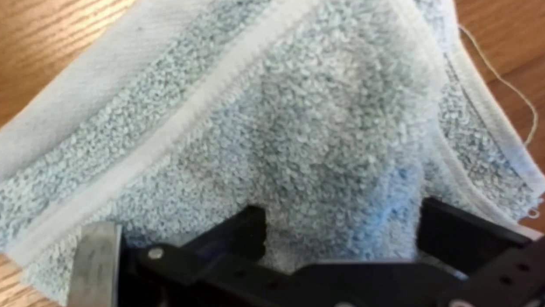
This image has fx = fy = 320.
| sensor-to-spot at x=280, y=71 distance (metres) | 0.123 |
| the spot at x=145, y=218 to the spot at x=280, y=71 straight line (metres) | 0.079 |
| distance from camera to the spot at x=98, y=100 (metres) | 0.125 |
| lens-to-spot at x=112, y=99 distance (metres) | 0.125 |
